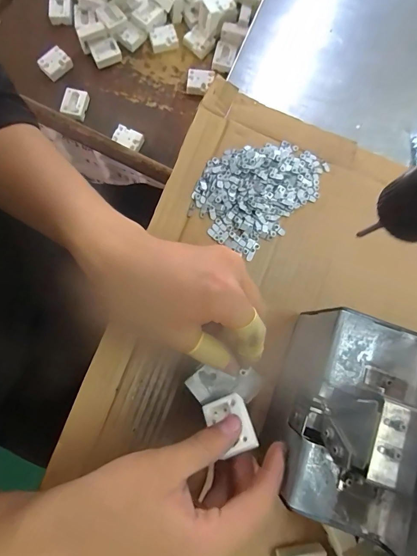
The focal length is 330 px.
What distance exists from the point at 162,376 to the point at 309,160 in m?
0.236

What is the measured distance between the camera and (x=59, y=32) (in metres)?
0.457

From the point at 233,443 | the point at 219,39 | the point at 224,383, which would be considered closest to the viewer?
the point at 233,443

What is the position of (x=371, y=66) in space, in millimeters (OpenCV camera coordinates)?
(165, -216, 355)

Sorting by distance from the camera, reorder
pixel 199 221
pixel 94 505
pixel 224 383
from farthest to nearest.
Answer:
1. pixel 199 221
2. pixel 224 383
3. pixel 94 505

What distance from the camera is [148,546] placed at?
0.593ft

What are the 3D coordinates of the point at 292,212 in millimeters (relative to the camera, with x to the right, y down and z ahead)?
(73, -58, 306)

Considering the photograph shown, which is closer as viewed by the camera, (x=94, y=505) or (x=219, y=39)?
(x=94, y=505)

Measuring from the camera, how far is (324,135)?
12.77 inches

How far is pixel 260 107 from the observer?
32.1cm

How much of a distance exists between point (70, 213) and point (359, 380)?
8.84 inches

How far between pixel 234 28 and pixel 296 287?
14.85 inches

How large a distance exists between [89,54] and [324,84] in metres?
0.325

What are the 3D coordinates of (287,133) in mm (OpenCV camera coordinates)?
(72, -135, 320)

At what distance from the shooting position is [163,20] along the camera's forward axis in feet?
1.513

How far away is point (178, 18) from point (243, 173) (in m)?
0.333

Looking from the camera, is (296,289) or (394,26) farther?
(394,26)

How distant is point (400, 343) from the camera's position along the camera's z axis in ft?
0.724

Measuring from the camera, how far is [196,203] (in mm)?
298

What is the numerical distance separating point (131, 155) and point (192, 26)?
8.73 inches

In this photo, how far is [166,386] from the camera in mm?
274

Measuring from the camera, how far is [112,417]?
0.869 feet
